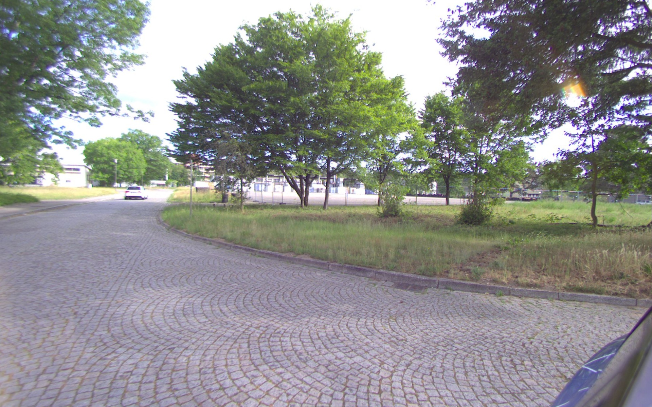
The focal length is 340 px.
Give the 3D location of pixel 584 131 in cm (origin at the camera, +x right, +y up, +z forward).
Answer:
(887, 223, 1136)

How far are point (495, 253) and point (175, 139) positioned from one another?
15881 mm

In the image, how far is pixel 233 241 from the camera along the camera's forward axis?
9.07 metres

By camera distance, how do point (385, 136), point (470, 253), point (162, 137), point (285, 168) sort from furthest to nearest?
point (385, 136) → point (162, 137) → point (285, 168) → point (470, 253)

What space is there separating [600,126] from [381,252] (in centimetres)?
1030

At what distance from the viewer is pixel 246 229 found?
9.72 m

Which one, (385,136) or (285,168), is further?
(385,136)

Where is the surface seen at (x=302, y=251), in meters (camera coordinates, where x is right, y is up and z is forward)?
(-0.45, -1.13, 7.70)

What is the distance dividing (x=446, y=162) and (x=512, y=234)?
1846 centimetres

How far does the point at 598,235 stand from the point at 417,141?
15.6 m

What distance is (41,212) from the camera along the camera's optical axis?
55.8ft

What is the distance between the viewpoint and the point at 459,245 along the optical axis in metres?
8.12

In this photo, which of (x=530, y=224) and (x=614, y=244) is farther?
(x=530, y=224)

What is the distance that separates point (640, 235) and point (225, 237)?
35.9 ft

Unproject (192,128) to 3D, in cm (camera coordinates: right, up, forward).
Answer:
(-774, 412, 2017)

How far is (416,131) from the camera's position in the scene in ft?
77.2

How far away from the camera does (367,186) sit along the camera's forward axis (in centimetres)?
2160

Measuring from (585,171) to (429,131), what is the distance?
12877 millimetres

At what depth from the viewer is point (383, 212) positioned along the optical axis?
15935 mm

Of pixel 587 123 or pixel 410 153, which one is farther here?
pixel 410 153

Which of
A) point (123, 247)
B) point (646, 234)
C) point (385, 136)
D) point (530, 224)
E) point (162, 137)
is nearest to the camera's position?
point (123, 247)

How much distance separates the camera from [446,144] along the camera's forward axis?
27725 millimetres

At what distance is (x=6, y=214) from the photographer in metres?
14.9
